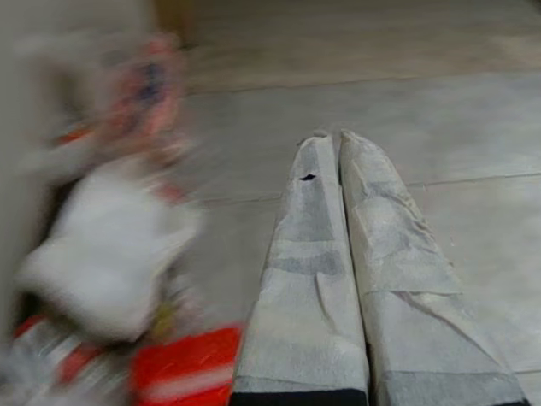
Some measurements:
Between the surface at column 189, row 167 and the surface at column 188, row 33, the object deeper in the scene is the surface at column 188, row 33.
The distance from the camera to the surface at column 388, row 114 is 1.278m.
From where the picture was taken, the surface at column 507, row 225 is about 1.033m away.
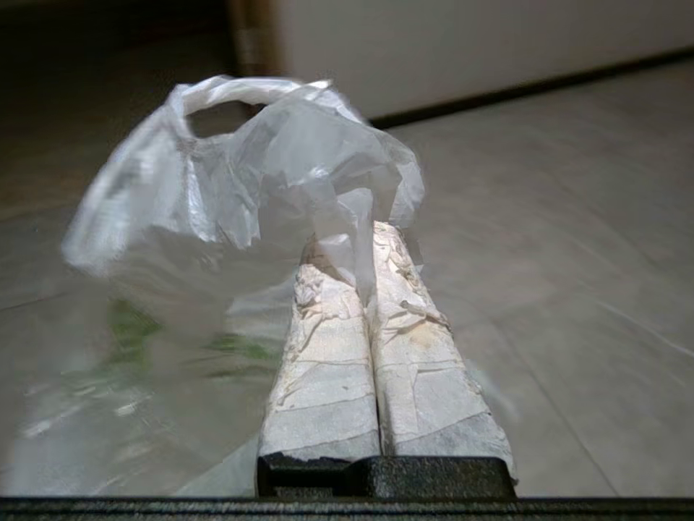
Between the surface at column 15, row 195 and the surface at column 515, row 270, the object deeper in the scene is the surface at column 15, row 195.
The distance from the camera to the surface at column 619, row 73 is 1.732m.
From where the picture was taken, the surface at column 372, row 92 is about 1.418m away.
